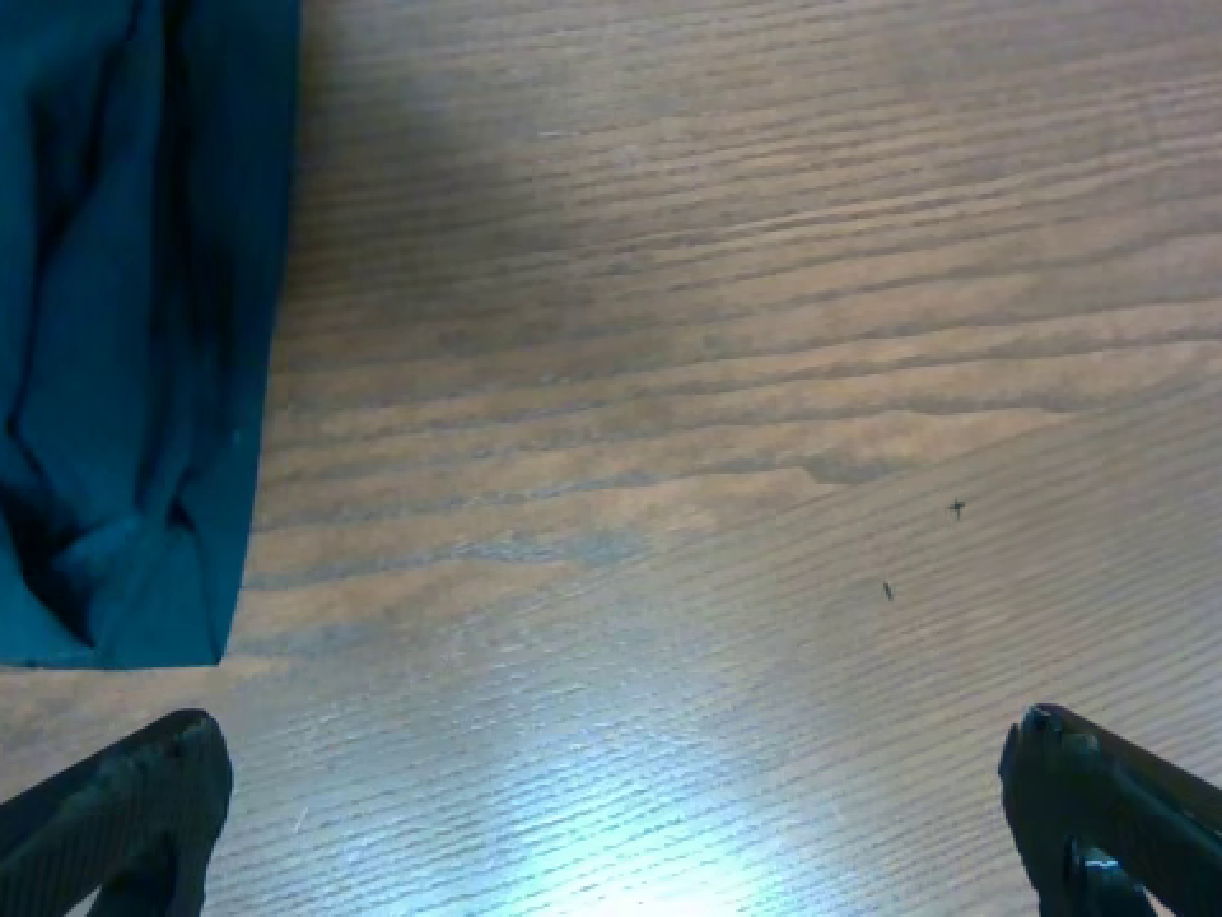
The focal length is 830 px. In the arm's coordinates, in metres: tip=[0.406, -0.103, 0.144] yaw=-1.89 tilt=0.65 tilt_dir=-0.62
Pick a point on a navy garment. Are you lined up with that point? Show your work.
Navy garment: pixel (31, 332)
Spot straight below the gripper: (503, 654)
Offset right in the image ≈ -0.107 m
Offset up in the image ≈ 0.071 m
Image right, in the arm's axes = (cos(yaw), sin(yaw)) = (cos(-1.89), sin(-1.89)) = (-0.314, -0.949)
Image up, in the arm's axes = (-sin(yaw), cos(yaw)) = (0.949, -0.314)
Move = offset right · image right + offset up · image up = -0.107 · (-0.314, -0.949) + 0.071 · (0.949, -0.314) = (0.101, 0.079) m
New position = tip + move = (0.406, -0.103) + (0.101, 0.079) = (0.507, -0.024) m
Length of the move = √(0.101² + 0.079²) = 0.128 m
Lined up (within 0.02 m)? 0.128 ≥ 0.02, so no
